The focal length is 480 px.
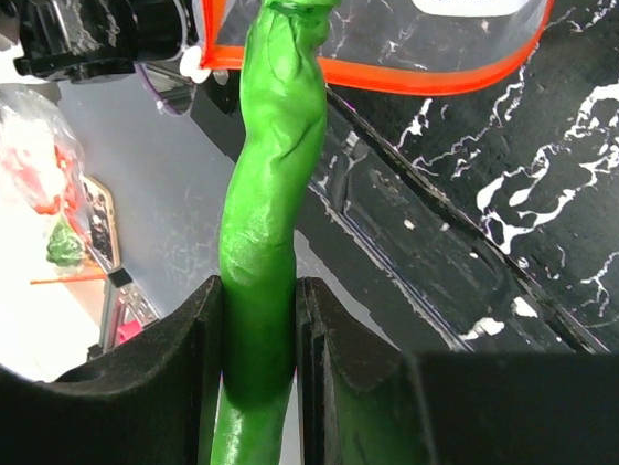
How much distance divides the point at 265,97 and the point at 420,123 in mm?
213

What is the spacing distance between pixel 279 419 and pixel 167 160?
1.533 feet

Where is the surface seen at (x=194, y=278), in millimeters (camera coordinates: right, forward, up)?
(-149, 612, -60)

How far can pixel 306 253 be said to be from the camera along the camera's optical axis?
43.9cm

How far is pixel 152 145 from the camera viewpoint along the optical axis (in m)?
0.56

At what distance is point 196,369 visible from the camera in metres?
0.09

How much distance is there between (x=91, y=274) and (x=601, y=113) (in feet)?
3.73

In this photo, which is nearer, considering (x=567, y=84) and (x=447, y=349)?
(x=567, y=84)

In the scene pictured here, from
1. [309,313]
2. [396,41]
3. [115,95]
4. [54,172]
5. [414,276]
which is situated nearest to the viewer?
[309,313]

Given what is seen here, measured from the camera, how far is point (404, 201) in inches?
13.70

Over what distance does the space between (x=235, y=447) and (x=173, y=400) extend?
7.0 centimetres

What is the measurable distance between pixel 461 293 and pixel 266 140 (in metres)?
0.26

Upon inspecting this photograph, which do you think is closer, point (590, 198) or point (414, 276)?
point (590, 198)

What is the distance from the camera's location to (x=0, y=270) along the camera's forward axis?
1.52 m

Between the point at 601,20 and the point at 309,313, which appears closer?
the point at 309,313

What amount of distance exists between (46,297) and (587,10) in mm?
1449

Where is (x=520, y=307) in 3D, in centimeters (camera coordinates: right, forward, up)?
(13.6, 31.6, -4.9)

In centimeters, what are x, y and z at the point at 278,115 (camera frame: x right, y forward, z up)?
(-0.8, 12.3, 3.0)

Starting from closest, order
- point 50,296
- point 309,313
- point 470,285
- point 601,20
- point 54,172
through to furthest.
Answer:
1. point 309,313
2. point 601,20
3. point 470,285
4. point 54,172
5. point 50,296

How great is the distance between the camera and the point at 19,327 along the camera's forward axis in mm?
1595

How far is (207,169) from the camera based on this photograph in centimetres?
50.2

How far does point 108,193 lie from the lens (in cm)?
69.6

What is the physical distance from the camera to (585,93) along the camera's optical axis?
0.809 feet
